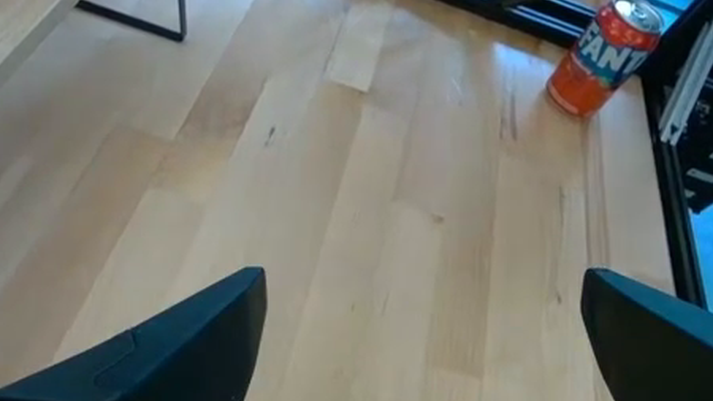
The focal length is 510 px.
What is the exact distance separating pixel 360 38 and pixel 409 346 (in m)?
0.325

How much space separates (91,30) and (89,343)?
0.285 meters

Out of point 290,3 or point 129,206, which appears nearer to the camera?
point 129,206

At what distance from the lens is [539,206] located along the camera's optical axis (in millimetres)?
480

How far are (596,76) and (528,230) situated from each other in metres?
0.182

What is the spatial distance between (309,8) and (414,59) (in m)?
0.124

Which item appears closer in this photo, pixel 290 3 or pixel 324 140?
pixel 324 140

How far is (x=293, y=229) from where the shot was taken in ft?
1.333

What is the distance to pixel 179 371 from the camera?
73 millimetres

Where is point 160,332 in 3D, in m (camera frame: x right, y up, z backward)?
(-0.029, -0.019, -0.077)

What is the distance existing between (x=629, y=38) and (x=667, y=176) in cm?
17.1

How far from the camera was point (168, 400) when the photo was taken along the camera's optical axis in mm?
71

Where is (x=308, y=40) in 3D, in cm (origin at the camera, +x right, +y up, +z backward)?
(-4.9, 16.3, -52.3)

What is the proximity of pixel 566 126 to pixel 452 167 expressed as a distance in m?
0.164

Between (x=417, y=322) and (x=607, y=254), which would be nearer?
(x=417, y=322)

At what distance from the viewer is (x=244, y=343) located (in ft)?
0.314

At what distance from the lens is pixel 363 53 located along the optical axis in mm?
533

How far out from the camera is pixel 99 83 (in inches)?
17.17

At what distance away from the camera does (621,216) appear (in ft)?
1.642

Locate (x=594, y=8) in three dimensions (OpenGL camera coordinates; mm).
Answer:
(317, 255, -665)

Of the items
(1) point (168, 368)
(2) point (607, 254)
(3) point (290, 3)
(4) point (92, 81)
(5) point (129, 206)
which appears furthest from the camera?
(3) point (290, 3)

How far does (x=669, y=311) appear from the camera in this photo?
78mm

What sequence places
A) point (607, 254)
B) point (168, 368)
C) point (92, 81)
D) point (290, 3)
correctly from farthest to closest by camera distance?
point (290, 3), point (607, 254), point (92, 81), point (168, 368)
